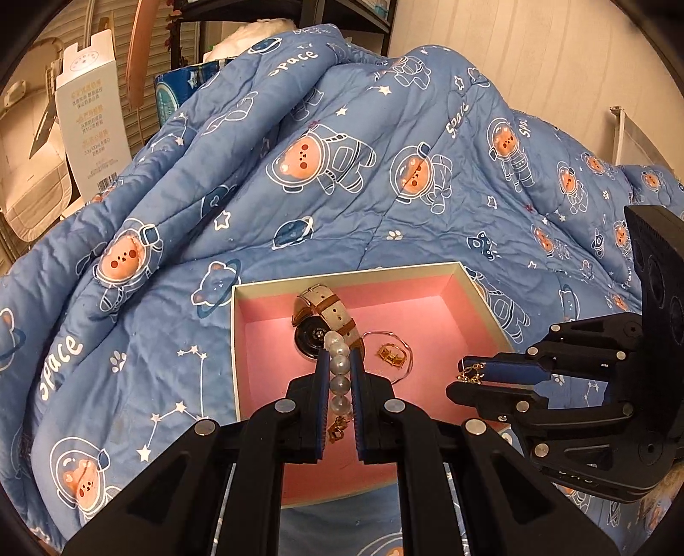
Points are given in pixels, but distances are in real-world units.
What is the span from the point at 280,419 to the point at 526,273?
369mm

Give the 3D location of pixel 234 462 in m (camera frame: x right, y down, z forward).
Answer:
(-0.034, 0.056, 0.065)

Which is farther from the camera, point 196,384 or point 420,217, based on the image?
point 420,217

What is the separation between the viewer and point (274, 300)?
200 millimetres

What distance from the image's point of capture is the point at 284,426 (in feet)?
0.24

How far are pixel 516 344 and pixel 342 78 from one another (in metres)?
0.38

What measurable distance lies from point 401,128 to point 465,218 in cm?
16.0

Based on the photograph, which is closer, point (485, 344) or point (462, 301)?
point (485, 344)

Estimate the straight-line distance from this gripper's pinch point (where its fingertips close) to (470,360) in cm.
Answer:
8.2

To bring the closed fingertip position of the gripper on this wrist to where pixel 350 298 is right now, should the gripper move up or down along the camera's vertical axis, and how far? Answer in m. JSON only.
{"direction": "up", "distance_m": 0.026}

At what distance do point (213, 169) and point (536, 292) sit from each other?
40.8 centimetres

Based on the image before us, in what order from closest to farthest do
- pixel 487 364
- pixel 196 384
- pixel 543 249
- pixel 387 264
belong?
1. pixel 487 364
2. pixel 196 384
3. pixel 387 264
4. pixel 543 249

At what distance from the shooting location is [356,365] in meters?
0.10

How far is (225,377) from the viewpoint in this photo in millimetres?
173

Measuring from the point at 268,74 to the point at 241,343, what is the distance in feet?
0.99

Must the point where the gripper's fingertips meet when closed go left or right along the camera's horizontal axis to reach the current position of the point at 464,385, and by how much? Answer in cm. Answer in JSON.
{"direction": "right", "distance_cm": 7.0}

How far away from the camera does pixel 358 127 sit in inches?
9.27

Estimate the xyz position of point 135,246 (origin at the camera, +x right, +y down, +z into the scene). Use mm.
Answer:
(-177, -36, 172)

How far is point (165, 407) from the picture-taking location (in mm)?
145

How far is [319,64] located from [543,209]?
1.501 feet

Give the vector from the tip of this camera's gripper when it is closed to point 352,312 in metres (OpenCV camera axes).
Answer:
(0.010, -0.013, 0.104)

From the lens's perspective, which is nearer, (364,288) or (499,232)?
(364,288)

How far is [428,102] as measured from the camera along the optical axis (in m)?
0.25

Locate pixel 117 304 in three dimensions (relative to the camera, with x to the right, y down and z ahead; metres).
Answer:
(-0.192, 0.014, 0.164)

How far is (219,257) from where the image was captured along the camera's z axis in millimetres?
245

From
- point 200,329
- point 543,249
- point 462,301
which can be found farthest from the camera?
point 543,249

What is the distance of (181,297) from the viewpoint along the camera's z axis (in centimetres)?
20.7
